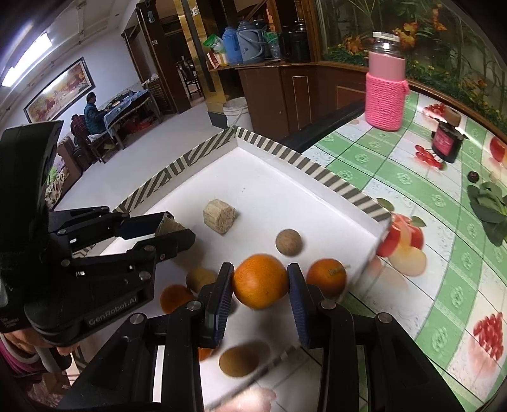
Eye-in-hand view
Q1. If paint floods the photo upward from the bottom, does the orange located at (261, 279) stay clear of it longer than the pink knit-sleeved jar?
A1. no

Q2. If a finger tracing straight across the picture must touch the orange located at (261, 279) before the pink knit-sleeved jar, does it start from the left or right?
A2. left

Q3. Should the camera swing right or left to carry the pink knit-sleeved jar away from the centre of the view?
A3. left

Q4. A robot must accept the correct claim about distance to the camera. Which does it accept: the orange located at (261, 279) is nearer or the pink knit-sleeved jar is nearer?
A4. the orange is nearer

